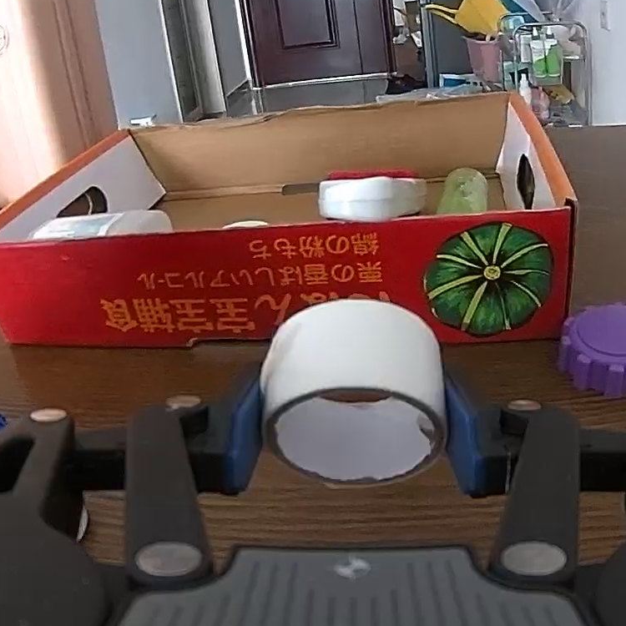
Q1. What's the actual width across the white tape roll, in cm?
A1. around 3.6 centimetres

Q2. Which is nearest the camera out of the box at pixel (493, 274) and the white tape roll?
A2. the white tape roll

